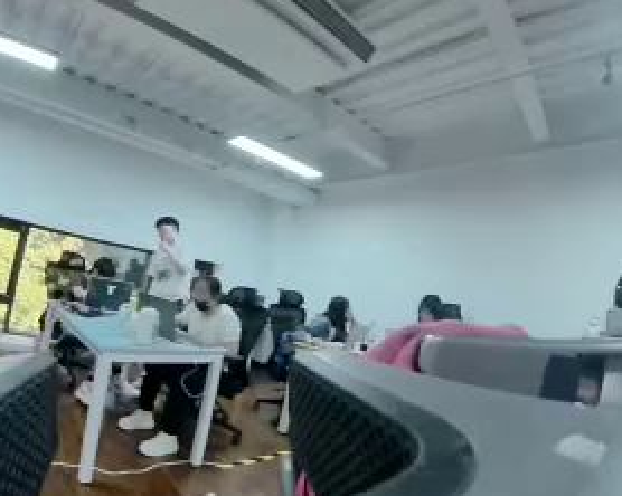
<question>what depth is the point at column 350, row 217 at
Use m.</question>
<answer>4.202 metres</answer>
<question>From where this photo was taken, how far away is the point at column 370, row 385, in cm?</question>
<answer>7.7 centimetres</answer>
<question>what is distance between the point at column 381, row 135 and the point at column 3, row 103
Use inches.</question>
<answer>154.1 inches</answer>
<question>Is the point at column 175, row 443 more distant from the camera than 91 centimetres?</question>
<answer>yep</answer>
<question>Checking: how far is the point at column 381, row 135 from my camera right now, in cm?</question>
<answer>385.2 centimetres</answer>
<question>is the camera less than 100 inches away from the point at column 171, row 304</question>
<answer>yep</answer>
